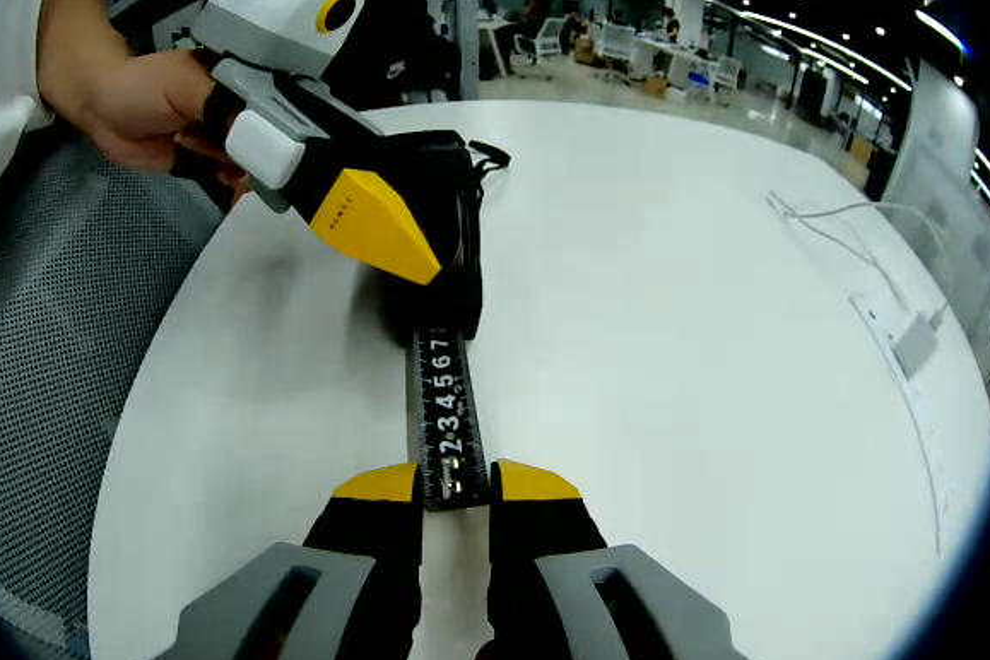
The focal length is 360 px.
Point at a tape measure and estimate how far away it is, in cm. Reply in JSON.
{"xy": [447, 445], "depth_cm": 11.5}
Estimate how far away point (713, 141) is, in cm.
39.3
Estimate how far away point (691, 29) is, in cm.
312.0
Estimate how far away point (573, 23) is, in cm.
375.4
